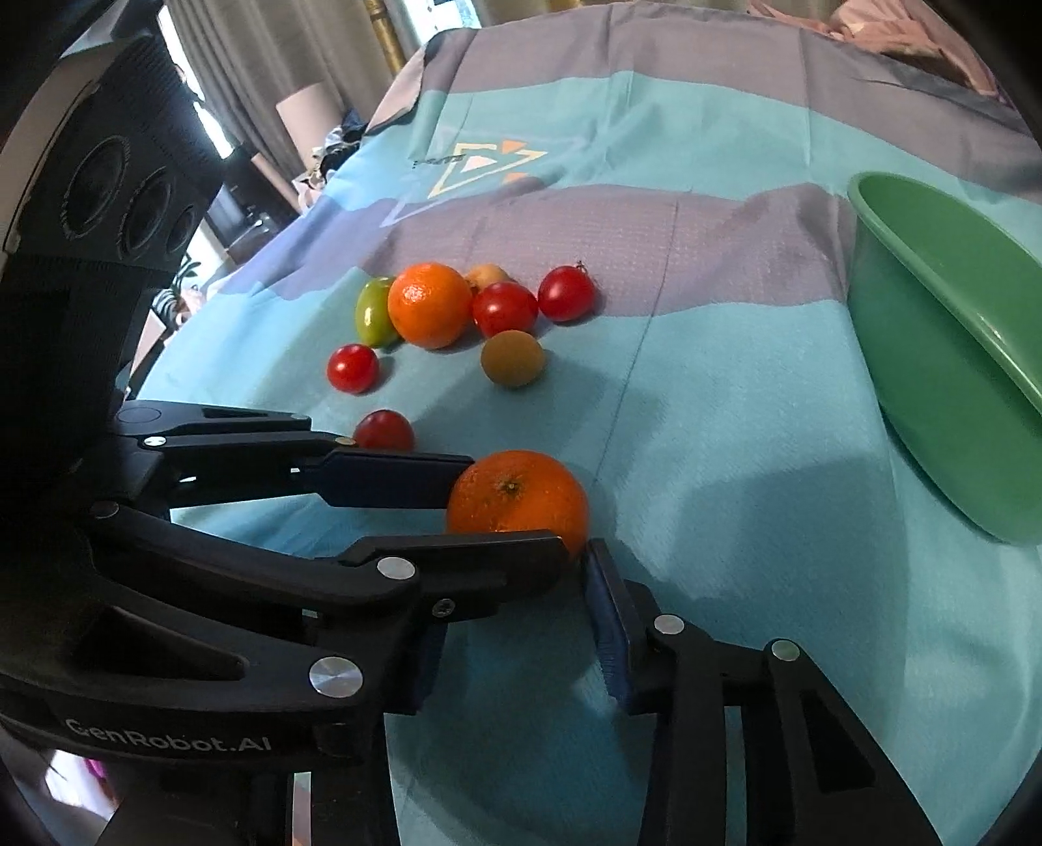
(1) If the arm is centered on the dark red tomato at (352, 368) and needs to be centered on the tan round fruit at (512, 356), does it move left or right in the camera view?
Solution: right
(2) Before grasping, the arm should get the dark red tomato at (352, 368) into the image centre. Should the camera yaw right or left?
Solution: left
